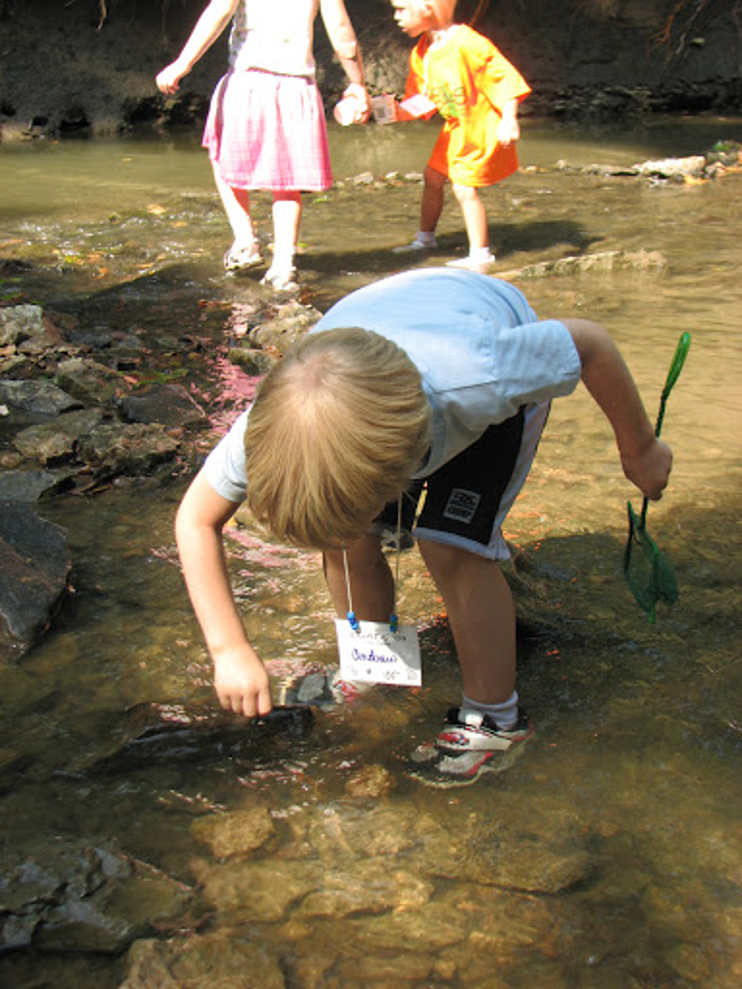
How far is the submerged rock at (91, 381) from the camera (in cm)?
376.0
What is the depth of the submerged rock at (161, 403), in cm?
349.8
